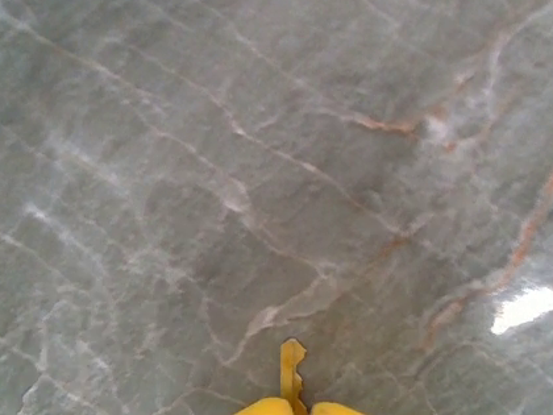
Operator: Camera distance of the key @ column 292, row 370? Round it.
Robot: Roughly 9 centimeters from the viewpoint.
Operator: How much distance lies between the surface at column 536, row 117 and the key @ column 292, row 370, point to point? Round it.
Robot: I get 6 centimeters.
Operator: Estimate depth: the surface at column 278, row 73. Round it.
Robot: 9 centimeters, roughly.
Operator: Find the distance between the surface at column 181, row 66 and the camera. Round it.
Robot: 9 centimeters or so.
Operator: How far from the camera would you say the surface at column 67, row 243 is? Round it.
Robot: It's 9 centimeters away.
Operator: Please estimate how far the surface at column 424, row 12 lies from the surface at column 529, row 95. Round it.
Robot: Around 2 centimeters, point to point.
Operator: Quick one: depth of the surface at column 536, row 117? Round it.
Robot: The surface at column 536, row 117 sits about 8 centimeters away.
